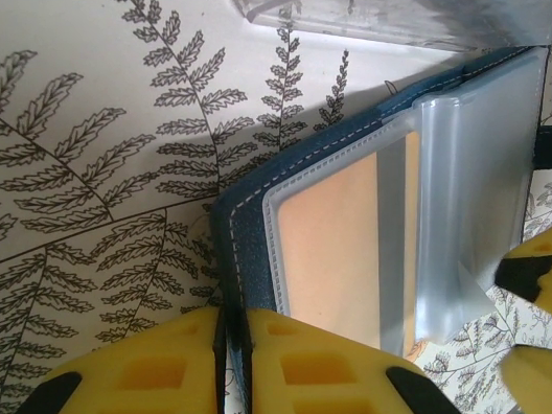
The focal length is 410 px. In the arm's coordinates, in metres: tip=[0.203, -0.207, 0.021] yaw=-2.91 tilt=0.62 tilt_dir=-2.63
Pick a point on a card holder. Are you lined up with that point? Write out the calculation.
Card holder: pixel (238, 229)
Spot straight below the gripper: (212, 306)
Offset right in the image ~ 0.003 m
Offset up in the image ~ 0.024 m
Image right, in the arm's axes = (cos(yaw), sin(yaw)) = (cos(-2.91), sin(-2.91)) = (-0.973, -0.230)
Image up, in the arm's axes = (-sin(yaw), cos(yaw)) = (0.230, -0.973)
Move = offset right * image right + offset up * image up = 0.003 * (-0.973, -0.230) + 0.024 * (0.230, -0.973) = (0.003, -0.024) m
Goal = tip + move = (0.203, -0.207) + (0.003, -0.024) = (0.206, -0.231) m
Length of the move = sqrt(0.003**2 + (-0.024)**2) = 0.024 m
Lined up (within 0.02 m)? 0.024 >= 0.02, so no
